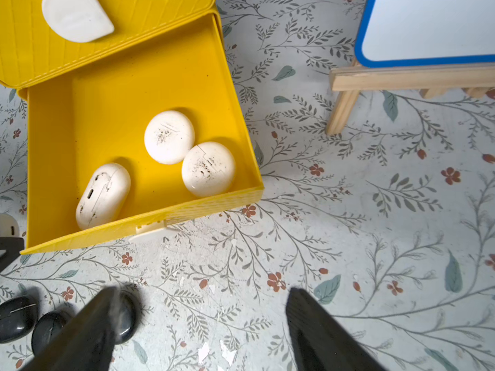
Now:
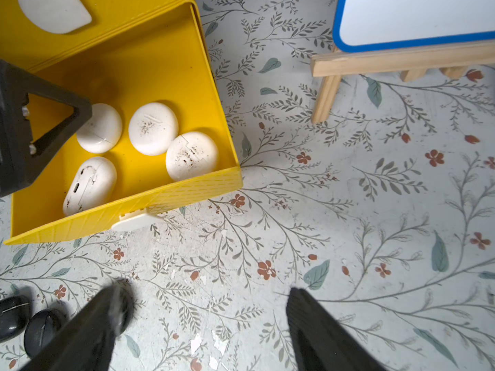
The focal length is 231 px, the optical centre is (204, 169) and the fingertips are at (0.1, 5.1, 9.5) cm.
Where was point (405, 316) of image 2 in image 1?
[416, 335]
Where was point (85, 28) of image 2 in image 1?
[106, 37]
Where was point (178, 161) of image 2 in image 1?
[195, 172]
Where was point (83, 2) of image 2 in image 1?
[107, 12]
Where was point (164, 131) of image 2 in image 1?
[180, 140]
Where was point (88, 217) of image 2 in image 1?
[105, 230]
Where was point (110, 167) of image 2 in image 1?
[125, 174]
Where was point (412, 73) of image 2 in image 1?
[433, 90]
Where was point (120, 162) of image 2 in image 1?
[134, 168]
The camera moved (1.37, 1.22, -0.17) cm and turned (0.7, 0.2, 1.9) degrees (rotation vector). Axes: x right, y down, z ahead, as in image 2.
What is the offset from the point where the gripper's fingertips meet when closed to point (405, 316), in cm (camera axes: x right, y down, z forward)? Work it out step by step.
In image 1: (416, 335)
Lens distortion: small
With the camera's turn undone = (416, 335) rotated by (-0.7, -0.2, -1.9) degrees = (422, 332)
Parallax in x = 422 − 405 = 17 px
Pixels from centre = 422 − 204 = 218 px
Depth = (focal length × move right − pixels from centre × move ahead) / parallax = (231 × 1.37 − 218 × (-0.17)) / 17 = (316.47 − (-37.06)) / 17 = 353.53 / 17 = 20.8 cm
Right of the camera ≈ 18.2 cm
Down from the camera ≈ 12.4 cm
From the fingertips = (right, down, depth) − fingertips = (18.2, 12.4, 20.8) − (0.1, 5.1, 9.5) = (18.1, 7.3, 11.3) cm
Would closing now pinch that exact spot? no
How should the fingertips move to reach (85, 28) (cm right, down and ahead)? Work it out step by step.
In image 1: (106, 37)
Lens distortion: small, but non-square pixels can throw off triangulation
Estimated depth ≈ 17.8 cm
Right of the camera ≈ -9.2 cm
Down from the camera ≈ -10.1 cm
From the fingertips = (right, down, depth) − fingertips = (-9.2, -10.1, 17.8) − (0.1, 5.1, 9.5) = (-9.3, -15.2, 8.3) cm
Would closing now pinch that exact spot? no
